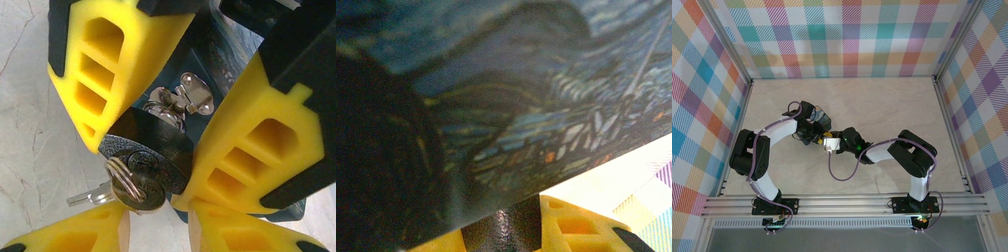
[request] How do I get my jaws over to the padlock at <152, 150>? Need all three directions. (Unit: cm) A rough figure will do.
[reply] left by 0 centimeters, up by 3 centimeters and back by 0 centimeters
